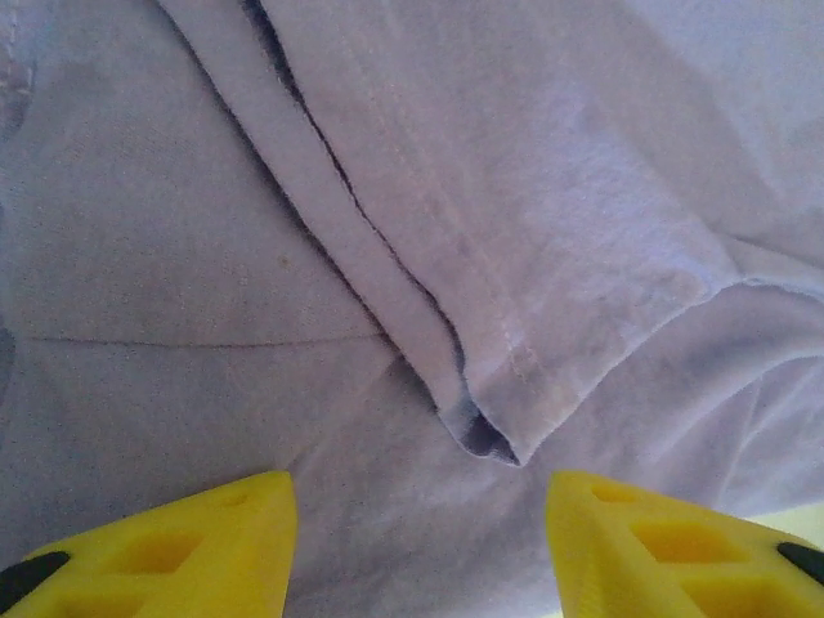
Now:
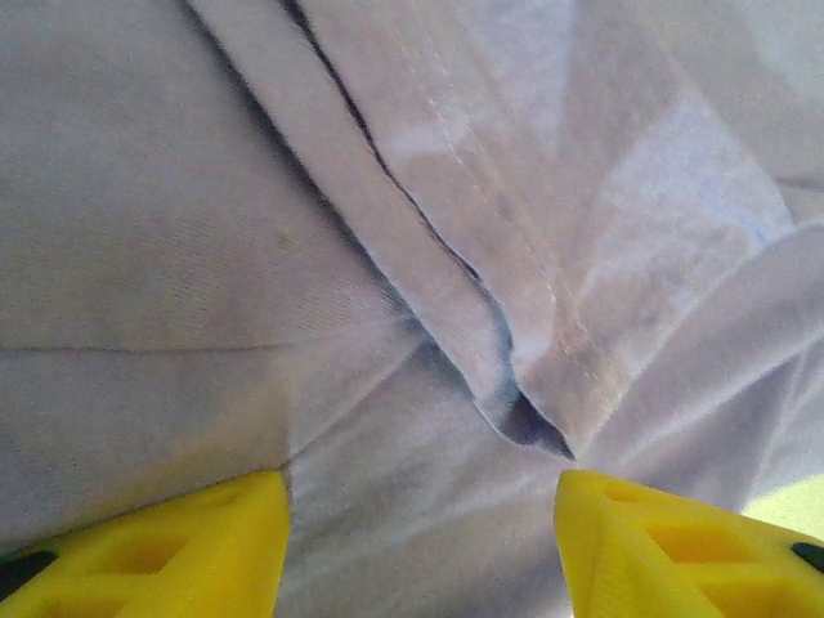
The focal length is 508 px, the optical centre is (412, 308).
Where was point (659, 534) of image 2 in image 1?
on the gripper
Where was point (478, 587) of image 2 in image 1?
out of view
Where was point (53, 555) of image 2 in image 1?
on the gripper
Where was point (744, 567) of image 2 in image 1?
on the gripper
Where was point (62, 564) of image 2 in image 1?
on the gripper
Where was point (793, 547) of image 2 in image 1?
on the gripper
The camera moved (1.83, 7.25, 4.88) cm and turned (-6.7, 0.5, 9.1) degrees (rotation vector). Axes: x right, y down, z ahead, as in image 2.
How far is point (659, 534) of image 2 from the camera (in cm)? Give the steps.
In image 1: it moves with the camera, so can't triangulate
Estimated depth ≈ 7.1 cm
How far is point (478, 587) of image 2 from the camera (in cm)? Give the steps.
In image 1: out of view, so can't triangulate
Estimated depth ≈ 12.3 cm
